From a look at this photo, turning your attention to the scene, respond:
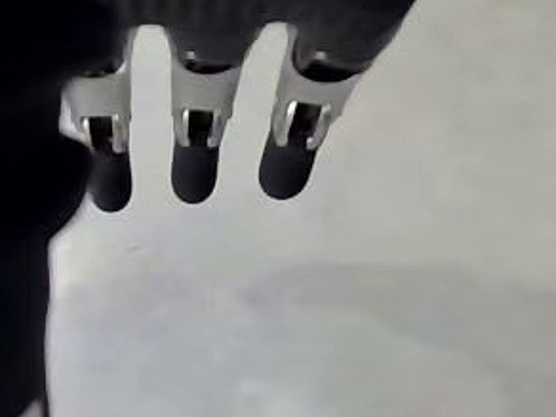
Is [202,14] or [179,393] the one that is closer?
[202,14]

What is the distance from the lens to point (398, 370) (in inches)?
10.89

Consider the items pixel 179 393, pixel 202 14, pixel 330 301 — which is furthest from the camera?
pixel 330 301

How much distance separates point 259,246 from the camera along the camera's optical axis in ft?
0.909

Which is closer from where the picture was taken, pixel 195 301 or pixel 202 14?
pixel 202 14

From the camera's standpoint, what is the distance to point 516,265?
1.014ft

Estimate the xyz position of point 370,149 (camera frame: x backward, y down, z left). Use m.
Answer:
(-0.308, -0.029, -0.044)

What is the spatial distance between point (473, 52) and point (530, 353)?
15.7 cm

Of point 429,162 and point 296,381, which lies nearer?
point 296,381

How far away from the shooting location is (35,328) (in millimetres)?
61

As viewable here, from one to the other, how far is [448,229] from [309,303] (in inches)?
3.18

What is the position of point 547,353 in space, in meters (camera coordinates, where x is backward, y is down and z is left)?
(-0.299, 0.070, -0.126)

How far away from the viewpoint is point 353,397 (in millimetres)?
267

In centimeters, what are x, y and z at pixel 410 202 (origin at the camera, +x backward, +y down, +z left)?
(-30.5, -0.2, -6.3)

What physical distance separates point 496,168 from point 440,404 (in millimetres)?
123

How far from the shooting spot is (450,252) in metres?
0.302

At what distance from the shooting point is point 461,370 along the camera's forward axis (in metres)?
0.285

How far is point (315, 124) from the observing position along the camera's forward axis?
171mm

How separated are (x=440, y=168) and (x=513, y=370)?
10.3cm

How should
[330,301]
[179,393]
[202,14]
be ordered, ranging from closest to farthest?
[202,14] < [179,393] < [330,301]

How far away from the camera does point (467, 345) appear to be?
0.289 meters

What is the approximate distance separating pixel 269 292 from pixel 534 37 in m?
0.204

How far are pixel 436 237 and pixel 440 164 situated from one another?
38 millimetres
